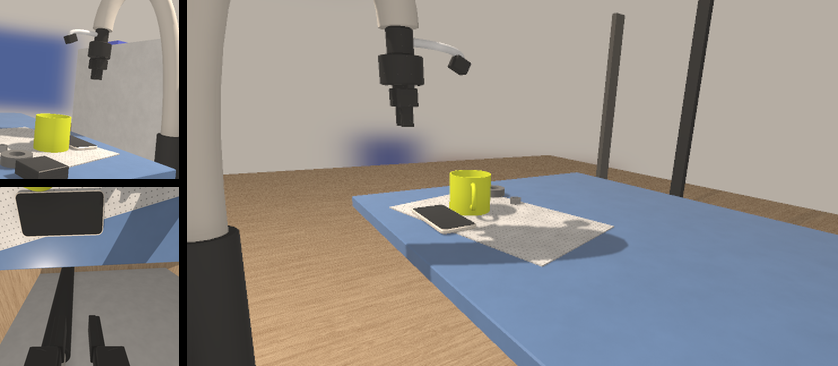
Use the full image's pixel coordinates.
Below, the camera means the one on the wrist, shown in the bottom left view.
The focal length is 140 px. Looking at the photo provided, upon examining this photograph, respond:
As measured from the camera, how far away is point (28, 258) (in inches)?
11.50

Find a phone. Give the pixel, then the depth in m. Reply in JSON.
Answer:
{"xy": [61, 213], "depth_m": 0.250}

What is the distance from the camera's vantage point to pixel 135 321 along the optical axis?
61.3 centimetres

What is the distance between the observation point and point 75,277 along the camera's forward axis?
1.000m

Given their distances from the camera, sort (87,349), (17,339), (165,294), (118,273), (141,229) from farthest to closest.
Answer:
(118,273), (165,294), (17,339), (87,349), (141,229)

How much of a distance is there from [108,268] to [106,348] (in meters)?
1.018

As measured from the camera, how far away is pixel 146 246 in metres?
0.302

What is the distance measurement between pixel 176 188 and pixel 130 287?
0.658 meters

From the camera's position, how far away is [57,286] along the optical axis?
0.697 meters

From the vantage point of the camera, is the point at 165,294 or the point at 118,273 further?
the point at 118,273

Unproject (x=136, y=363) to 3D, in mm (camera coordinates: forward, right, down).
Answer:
(451, 146, 271)

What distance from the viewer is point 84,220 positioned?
259 mm

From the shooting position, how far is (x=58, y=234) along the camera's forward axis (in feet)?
0.871

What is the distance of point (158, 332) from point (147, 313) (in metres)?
0.107

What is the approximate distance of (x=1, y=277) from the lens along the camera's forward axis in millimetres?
1053

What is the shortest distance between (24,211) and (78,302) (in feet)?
1.826

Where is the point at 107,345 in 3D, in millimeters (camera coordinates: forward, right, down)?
(507, 63, 245)
